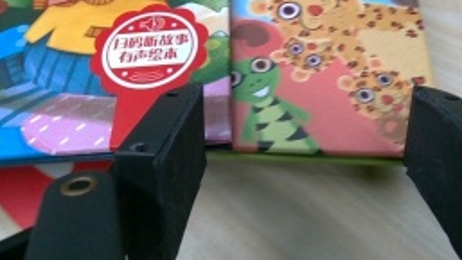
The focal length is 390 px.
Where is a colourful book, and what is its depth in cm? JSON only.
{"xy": [326, 20], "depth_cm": 13.7}
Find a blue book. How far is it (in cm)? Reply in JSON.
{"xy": [22, 2], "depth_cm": 12.5}
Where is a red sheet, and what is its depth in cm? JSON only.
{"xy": [11, 190], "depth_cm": 14.2}
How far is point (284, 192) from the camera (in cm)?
13.7
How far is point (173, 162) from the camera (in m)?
0.069
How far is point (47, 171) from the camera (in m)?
0.142
